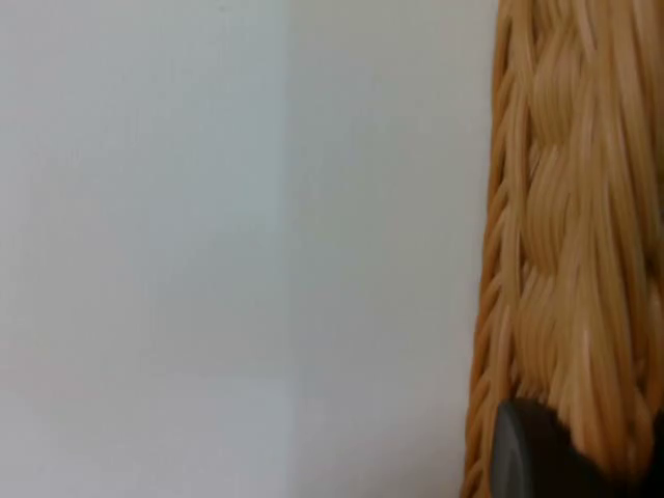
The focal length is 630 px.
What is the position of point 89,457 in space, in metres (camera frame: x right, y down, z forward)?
(-0.051, 0.041, 0.134)

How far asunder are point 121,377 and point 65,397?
0.011 metres

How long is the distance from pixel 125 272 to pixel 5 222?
0.93 inches

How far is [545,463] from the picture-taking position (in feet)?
0.276

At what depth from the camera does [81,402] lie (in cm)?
13.2

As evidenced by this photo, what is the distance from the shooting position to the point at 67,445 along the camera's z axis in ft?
0.434

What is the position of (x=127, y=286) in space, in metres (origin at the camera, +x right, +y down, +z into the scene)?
(-0.043, 0.005, 0.132)

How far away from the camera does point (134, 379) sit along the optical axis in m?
0.135

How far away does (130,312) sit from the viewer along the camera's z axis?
0.133m

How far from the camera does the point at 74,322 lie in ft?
0.424

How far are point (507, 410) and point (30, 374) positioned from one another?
0.302 feet

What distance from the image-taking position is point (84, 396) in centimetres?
13.2

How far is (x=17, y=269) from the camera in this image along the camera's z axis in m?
0.124

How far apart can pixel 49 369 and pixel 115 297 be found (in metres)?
0.019

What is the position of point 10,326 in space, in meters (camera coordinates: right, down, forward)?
(-0.063, 0.013, 0.125)

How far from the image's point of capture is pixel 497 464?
0.111 metres

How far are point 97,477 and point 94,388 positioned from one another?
1.9 cm

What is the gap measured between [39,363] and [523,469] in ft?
0.312
